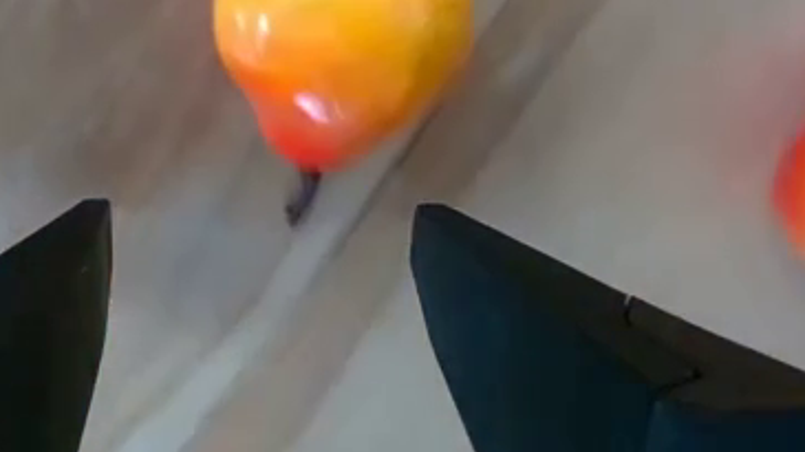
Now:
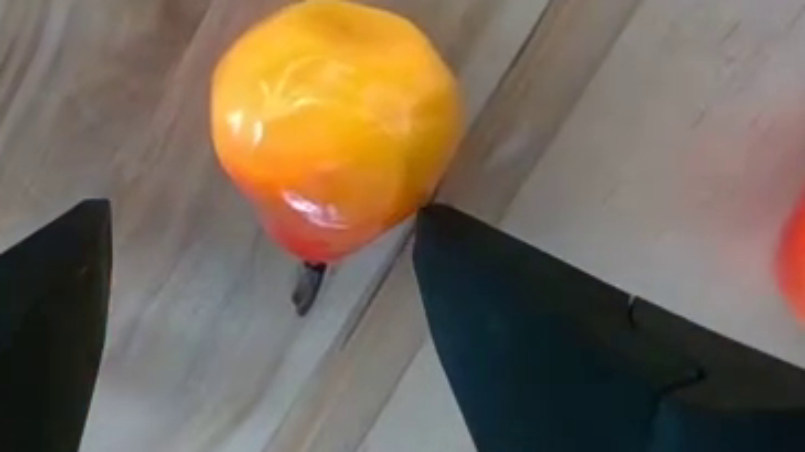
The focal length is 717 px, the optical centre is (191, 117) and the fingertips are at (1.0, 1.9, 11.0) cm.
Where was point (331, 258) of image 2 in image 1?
[329, 166]
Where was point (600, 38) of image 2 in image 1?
out of view
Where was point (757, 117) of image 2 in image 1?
[777, 35]
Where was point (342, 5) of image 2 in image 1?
out of view
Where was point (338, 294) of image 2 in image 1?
[333, 204]
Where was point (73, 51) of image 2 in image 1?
out of view
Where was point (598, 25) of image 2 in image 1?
out of view
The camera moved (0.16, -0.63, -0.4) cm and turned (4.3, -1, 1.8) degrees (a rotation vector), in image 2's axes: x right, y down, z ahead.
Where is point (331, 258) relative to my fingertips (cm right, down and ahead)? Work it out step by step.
Same point in image 1: (329, 166)
Lens distortion: small
With the camera's turn undone = (329, 166) rotated by (-4.3, 1, -1.8) degrees = (345, 216)
Shift in y = 216 - 258 = -42 px
Pixels from centre = 216 - 117 = 99 px
Depth = (focal length × move down - pixels from centre × move ahead) / shift = (717 × (-0.63) - 99 × (-0.4)) / (-42) = (-451.71 - (-39.6)) / (-42) = -412.11 / (-42) = 9.8 cm
Right of the camera = (x - centre x) × depth / focal length = (331 - 191) × 9.8 / 717 = 1.9 cm
Down from the camera = (y - centre y) × depth / focal length = (258 - 117) × 9.8 / 717 = 1.9 cm
Offset = (right, down, depth) - fingertips = (1.9, 1.9, 9.8) - (1.0, 1.9, 11.0) = (0.9, 0.0, -1.2) cm
Would closing now pinch that exact spot? yes
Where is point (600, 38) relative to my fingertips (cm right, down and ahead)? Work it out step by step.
Same point in image 1: out of view, so can't triangulate
Estimated depth ≈ 10.0 cm
Right of the camera = (x - centre x) × depth / focal length = (600 - 191) × 10.0 / 717 = 5.7 cm
Down from the camera = (y - centre y) × depth / focal length = (38 - 117) × 10.0 / 717 = -1.1 cm
Offset = (right, down, depth) - fingertips = (5.7, -1.1, 10.0) - (1.0, 1.9, 11.0) = (4.7, -3.0, -1.0) cm
Would closing now pinch that exact spot? no
